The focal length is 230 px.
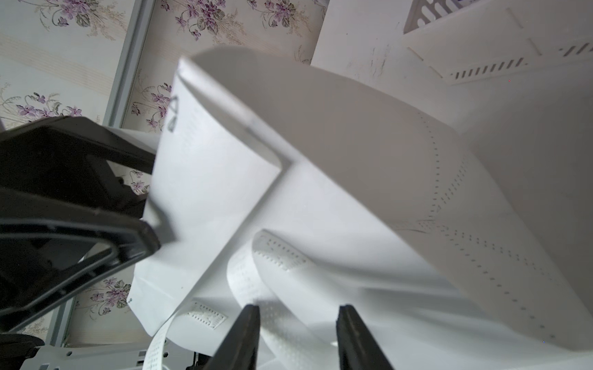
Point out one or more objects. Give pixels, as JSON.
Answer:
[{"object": "bag", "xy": [355, 158]}]

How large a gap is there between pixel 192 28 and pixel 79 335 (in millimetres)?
742

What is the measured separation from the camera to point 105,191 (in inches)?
5.21

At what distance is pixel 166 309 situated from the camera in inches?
5.17

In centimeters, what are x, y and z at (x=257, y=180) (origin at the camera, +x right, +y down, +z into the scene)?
(-1.2, -0.1, 7.1)

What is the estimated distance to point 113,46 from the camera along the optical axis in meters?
0.489

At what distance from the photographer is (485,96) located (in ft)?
0.744

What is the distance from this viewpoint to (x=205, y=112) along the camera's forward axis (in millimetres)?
64

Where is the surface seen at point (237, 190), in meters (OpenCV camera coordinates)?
(-0.019, 0.002, 0.076)

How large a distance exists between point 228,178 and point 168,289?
8.3cm

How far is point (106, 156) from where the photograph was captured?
12.0cm

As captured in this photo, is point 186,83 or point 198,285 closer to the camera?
point 186,83

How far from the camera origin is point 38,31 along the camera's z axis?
43.8 cm

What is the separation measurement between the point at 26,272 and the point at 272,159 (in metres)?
0.118

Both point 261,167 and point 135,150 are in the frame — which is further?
point 135,150

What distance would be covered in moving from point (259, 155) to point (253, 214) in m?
0.024

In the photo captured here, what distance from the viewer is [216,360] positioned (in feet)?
0.221

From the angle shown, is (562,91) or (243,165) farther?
(562,91)
